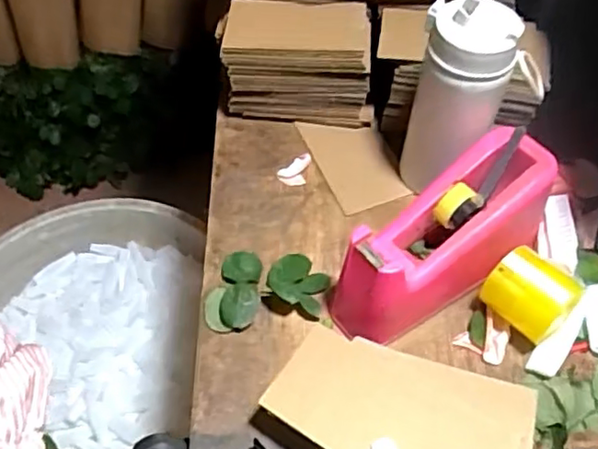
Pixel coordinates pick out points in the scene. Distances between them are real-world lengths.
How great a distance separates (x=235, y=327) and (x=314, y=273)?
88mm

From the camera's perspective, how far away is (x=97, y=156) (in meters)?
1.600

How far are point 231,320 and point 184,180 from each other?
121.4 centimetres

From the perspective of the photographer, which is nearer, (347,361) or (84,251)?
(347,361)

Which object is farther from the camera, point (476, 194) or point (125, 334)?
point (125, 334)

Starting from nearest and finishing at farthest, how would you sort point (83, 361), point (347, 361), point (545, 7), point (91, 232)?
point (347, 361) → point (545, 7) → point (83, 361) → point (91, 232)

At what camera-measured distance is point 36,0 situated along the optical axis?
4.585ft

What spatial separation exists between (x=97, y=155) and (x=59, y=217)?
48.5cm

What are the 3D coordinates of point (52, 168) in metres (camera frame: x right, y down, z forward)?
(-0.628, -0.142, 1.608)

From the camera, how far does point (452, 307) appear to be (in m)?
0.550

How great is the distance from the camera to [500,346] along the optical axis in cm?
52.6

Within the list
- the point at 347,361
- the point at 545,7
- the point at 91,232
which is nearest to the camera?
the point at 347,361

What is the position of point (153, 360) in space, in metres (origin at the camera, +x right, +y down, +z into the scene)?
(-0.237, 0.221, 1.025)

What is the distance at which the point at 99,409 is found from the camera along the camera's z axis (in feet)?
3.214

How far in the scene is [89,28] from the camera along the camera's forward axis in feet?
5.007

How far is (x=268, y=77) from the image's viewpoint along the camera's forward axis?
0.629 metres

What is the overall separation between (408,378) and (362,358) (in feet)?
0.121

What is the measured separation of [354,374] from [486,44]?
272 mm

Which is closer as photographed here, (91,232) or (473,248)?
(473,248)

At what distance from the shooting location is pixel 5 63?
146.1cm

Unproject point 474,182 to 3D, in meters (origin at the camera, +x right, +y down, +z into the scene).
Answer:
(0.148, -0.035, 0.534)

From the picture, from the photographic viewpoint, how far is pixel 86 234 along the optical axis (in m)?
1.169

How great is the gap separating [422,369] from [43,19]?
129.4cm
